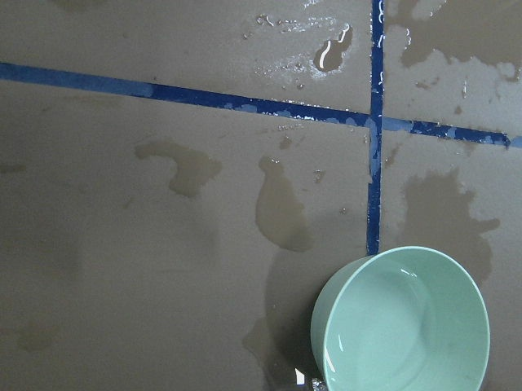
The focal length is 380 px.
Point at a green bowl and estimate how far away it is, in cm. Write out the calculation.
Pixel: (400, 318)
Edge pixels: (312, 318), (487, 318)
Span in the image = 487 - 312 = 175 px
True span: about 11.7 cm
Distance = focal length * true span / span in the image = 380 * 11.7 / 175 = 25.4 cm
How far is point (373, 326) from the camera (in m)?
0.265
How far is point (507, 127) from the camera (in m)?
0.314
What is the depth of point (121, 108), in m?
0.230
